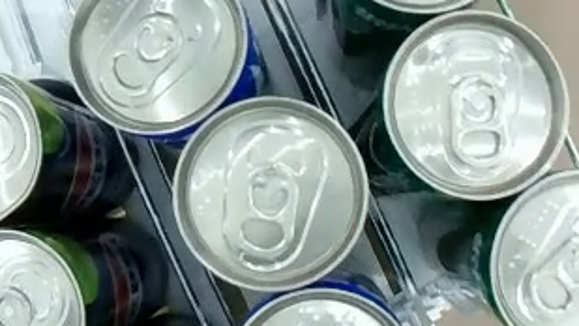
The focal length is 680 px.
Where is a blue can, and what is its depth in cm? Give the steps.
Pixel: (163, 45)
Edges: (82, 98), (236, 1)
Span in pixels = √((236 - 82)² + (98 - 1)²) = 182 px
Physical span ≈ 5.1 cm
Distance from the camera = focal length · physical span / span in pixels = 680 · 5.1 / 182 = 19.1 cm
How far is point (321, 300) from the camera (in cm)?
17.5
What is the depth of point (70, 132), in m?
0.223
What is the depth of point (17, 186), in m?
0.199
